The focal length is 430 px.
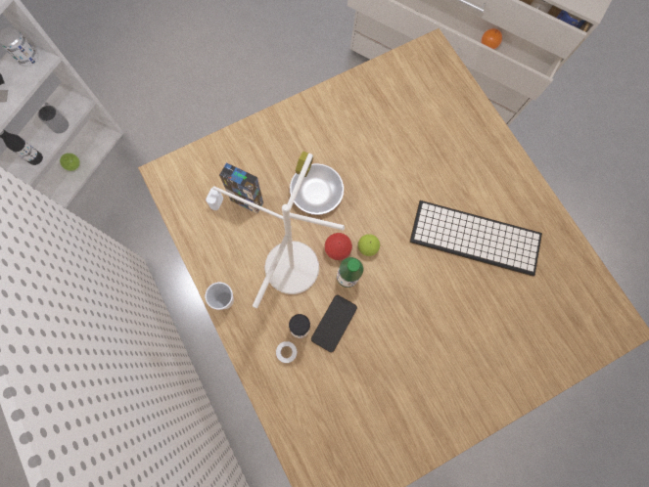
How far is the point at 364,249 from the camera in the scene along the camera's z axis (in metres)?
1.191

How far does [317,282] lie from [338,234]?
0.146 m

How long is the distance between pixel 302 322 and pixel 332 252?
221 millimetres

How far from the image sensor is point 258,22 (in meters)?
2.280

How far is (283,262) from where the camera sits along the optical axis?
1204 millimetres

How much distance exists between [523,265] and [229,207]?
2.776ft

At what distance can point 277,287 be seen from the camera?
1185mm

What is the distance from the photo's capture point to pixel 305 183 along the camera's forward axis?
1.279 m

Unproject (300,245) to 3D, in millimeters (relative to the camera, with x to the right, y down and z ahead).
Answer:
(-70, 7, 1219)

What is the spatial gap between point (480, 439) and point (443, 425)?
98 millimetres

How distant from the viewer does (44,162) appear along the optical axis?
172.0cm

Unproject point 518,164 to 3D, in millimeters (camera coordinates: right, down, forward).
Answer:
(579, -235, 1333)

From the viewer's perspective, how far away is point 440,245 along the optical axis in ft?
4.058

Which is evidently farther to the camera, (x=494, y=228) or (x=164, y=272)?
(x=164, y=272)

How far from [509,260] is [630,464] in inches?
50.08

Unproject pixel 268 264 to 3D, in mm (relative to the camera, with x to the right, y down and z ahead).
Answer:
(-156, 59, 1201)

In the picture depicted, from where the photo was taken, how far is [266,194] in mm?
1269

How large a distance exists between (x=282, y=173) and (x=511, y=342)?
798mm

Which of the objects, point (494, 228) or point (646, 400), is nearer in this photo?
point (494, 228)

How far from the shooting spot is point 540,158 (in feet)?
7.060
